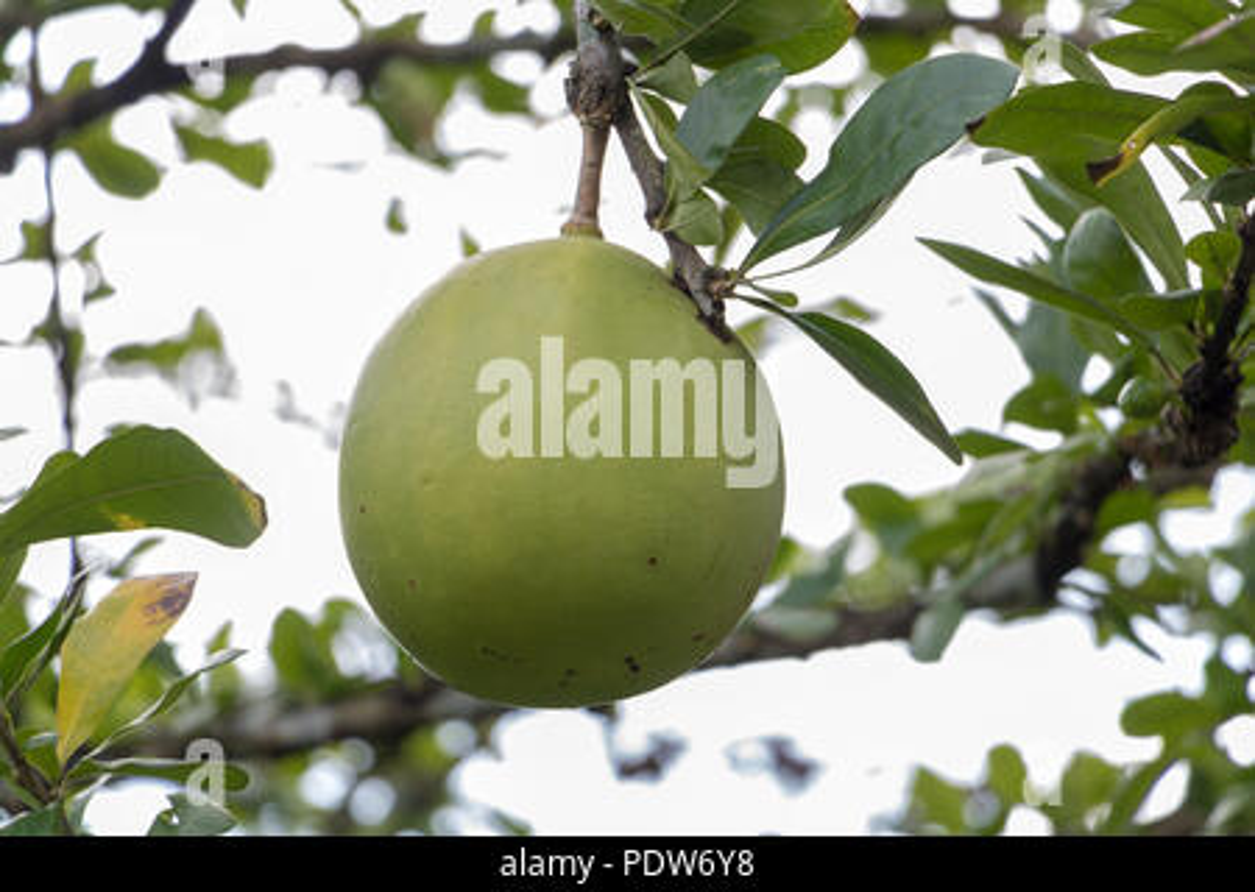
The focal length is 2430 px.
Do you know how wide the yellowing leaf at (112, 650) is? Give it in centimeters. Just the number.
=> 2.5
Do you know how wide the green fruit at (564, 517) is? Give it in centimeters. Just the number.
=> 13.9
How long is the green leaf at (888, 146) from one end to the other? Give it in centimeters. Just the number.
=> 10.1
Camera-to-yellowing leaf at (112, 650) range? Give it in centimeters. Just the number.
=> 81.6
